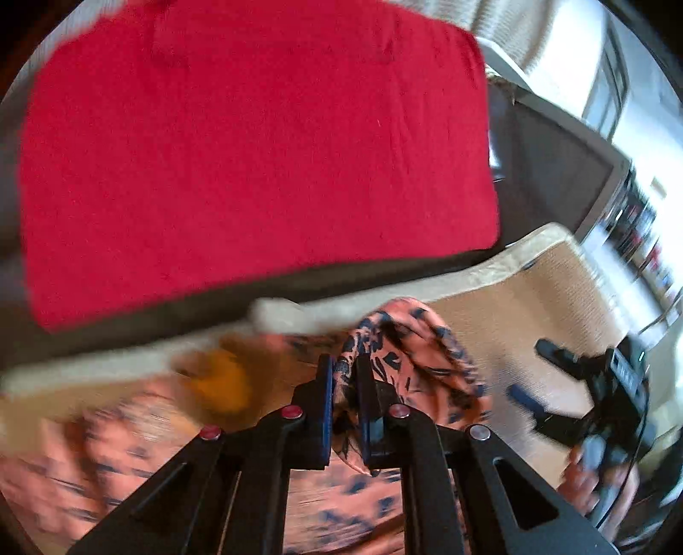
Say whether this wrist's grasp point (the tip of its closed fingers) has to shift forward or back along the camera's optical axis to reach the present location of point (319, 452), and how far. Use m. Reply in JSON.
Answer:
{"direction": "back", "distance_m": 0.064}

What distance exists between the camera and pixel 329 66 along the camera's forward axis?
27.5 centimetres

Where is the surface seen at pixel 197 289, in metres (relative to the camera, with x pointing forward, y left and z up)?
(0.324, 0.194, 0.004)

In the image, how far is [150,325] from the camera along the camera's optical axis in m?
0.312

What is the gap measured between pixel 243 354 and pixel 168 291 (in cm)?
14.2

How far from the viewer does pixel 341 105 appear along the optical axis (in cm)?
30.9

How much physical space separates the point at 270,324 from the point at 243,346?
51mm

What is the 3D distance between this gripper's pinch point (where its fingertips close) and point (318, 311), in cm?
24.6

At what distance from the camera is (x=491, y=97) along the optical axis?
46.8 centimetres

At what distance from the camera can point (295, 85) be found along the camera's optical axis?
27.1 centimetres

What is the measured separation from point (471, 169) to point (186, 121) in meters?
0.509

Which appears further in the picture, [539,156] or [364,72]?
[539,156]

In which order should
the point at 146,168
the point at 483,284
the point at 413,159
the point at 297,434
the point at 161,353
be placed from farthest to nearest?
the point at 483,284 → the point at 413,159 → the point at 161,353 → the point at 146,168 → the point at 297,434

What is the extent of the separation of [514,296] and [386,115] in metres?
0.424

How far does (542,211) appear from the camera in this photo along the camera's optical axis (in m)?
0.540

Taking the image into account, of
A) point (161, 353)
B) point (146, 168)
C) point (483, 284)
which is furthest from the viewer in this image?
point (483, 284)

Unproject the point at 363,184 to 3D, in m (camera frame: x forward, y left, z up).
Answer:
(0.365, -0.035, 0.160)

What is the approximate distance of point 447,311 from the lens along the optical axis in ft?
1.342

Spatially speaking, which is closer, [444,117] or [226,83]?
[226,83]

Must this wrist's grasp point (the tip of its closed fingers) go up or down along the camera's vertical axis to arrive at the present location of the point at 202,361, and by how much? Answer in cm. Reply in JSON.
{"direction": "down", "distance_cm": 4.9}

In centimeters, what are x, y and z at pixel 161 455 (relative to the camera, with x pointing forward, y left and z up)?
(20.0, 19.7, -18.1)

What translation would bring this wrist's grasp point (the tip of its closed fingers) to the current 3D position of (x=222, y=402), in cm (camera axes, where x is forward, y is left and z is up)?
(12.4, 12.9, -8.7)

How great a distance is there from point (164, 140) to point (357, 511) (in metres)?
0.480

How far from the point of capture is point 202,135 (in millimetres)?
253

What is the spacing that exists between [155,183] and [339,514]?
0.433 m

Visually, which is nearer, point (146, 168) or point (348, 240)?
point (146, 168)

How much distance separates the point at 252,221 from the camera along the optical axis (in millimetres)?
320
